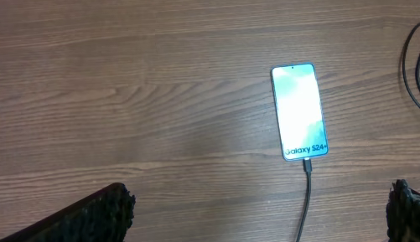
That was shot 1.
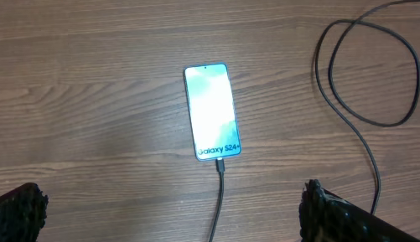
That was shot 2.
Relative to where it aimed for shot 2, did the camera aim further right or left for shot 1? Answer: left
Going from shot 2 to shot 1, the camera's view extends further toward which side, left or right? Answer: left
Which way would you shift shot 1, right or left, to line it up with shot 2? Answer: left
